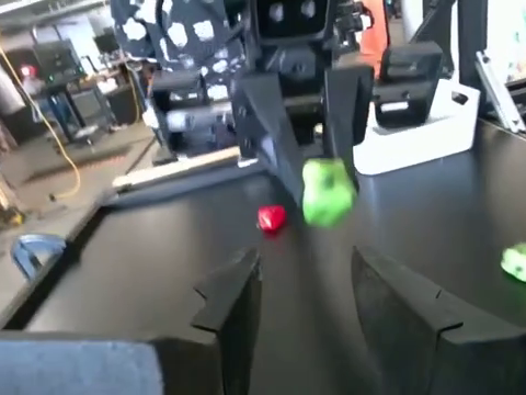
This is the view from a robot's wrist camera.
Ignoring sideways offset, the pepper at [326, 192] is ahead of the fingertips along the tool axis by 2in.
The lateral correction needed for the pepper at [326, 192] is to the right.
